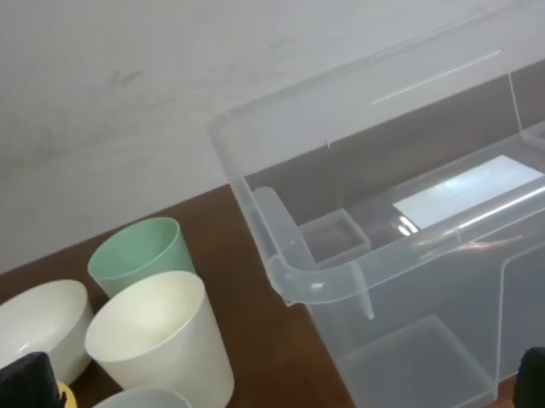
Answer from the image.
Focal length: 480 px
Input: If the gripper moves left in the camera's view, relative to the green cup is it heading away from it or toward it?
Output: Toward it.
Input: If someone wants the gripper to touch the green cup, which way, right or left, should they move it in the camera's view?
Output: Left.
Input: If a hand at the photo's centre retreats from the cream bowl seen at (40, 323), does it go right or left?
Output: Right.
